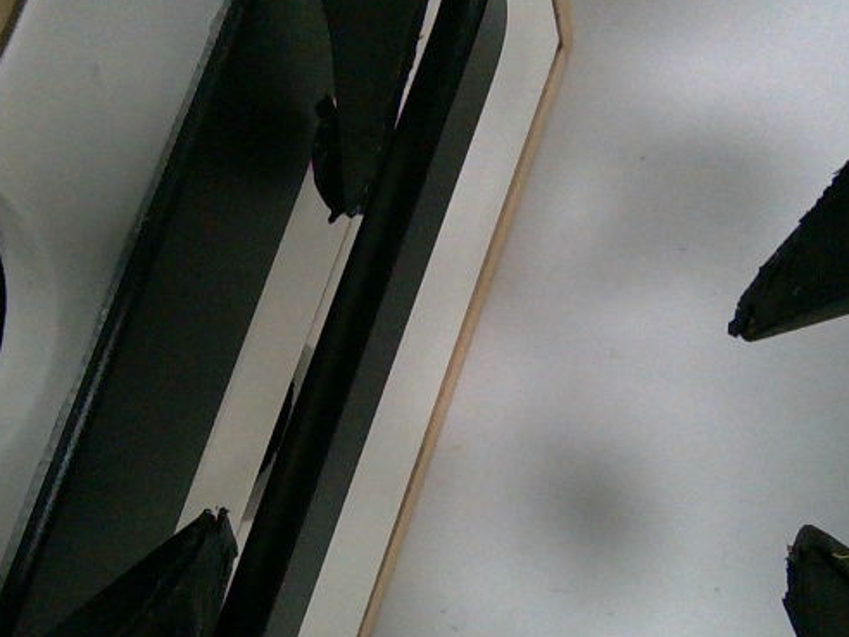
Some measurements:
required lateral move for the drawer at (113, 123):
left
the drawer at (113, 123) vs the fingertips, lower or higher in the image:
higher
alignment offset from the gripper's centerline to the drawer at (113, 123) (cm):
5 left, 5 up
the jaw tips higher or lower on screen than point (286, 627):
higher
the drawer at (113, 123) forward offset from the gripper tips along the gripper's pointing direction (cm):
2
